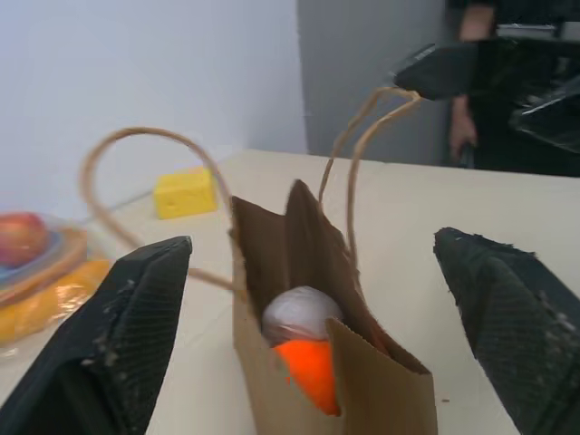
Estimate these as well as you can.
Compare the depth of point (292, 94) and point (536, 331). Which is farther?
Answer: Point (292, 94).
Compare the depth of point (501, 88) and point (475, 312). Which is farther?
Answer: Point (501, 88).
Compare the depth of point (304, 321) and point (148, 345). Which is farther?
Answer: Point (304, 321).
